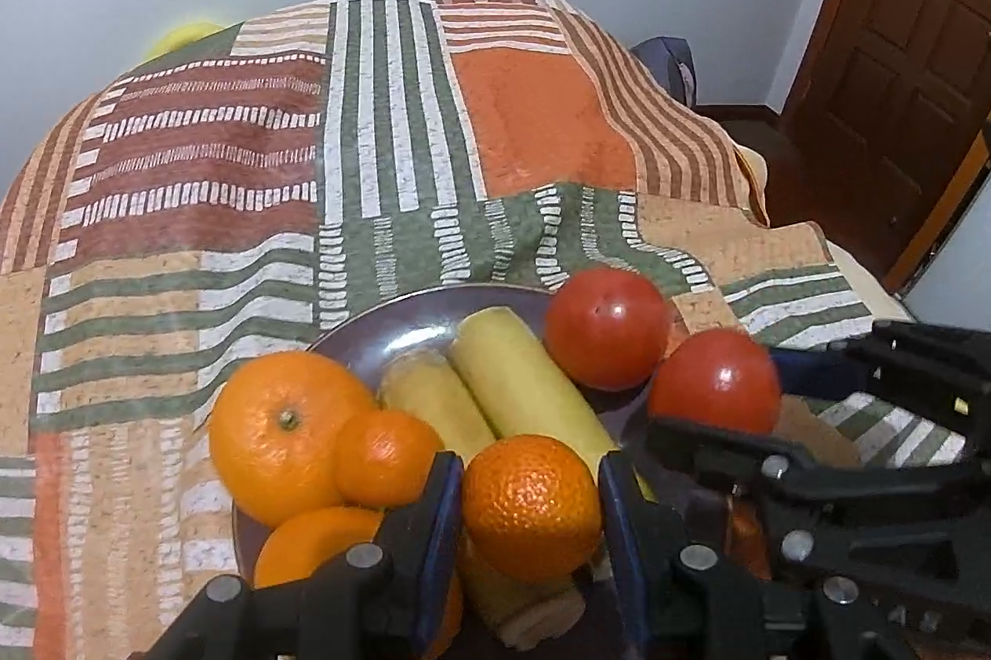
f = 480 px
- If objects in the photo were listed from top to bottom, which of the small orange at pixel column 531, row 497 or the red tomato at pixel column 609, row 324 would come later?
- the small orange
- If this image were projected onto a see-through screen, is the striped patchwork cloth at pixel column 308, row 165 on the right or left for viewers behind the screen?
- right
